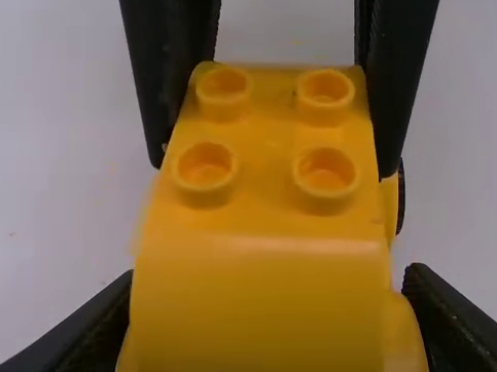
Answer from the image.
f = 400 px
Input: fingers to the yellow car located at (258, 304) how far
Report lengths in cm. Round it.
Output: Close to 4 cm.
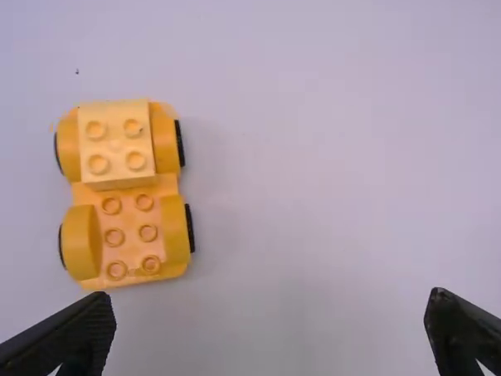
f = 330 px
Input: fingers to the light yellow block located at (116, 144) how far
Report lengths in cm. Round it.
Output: Close to 10 cm.
